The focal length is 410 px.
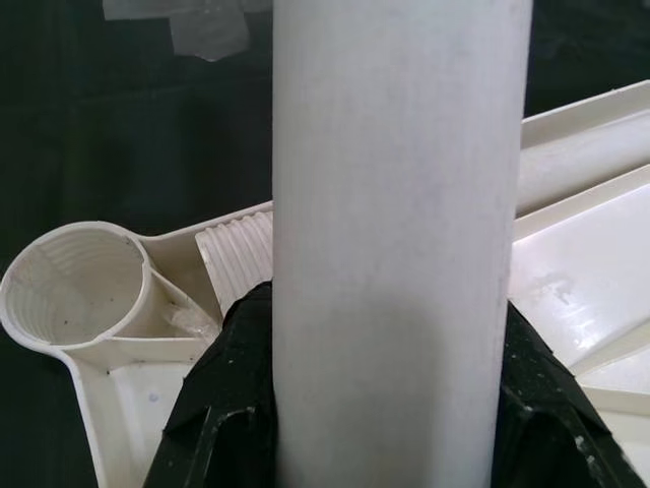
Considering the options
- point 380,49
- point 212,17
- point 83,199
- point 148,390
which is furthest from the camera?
point 212,17

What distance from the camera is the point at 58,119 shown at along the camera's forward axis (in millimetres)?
255

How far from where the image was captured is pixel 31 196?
0.221 metres

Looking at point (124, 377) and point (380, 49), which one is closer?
point (380, 49)

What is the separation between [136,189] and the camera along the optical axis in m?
0.229

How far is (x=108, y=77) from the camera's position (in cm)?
27.8

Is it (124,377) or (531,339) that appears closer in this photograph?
(531,339)

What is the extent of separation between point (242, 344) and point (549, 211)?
6.70 inches

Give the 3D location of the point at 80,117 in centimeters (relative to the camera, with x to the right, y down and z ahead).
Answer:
(-15.5, -7.8, 25.7)

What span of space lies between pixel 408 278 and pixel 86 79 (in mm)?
303

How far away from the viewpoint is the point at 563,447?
55 mm

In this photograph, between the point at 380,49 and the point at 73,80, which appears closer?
the point at 380,49

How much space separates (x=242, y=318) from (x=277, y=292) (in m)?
0.016

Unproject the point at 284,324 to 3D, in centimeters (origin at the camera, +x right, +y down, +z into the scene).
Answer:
(-0.6, 1.2, 6.0)

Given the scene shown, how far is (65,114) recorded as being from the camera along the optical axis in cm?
25.8

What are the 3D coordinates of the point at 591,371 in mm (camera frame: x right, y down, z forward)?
(107, 52, 165)

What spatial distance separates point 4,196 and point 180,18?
0.608 ft

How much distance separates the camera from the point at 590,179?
21.2cm

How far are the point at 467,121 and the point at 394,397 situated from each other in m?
0.038

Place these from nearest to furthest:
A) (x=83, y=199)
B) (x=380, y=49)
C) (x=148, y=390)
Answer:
1. (x=380, y=49)
2. (x=148, y=390)
3. (x=83, y=199)

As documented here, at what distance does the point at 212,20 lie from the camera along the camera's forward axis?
315 millimetres

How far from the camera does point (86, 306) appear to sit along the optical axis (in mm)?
171

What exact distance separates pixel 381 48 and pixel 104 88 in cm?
28.0
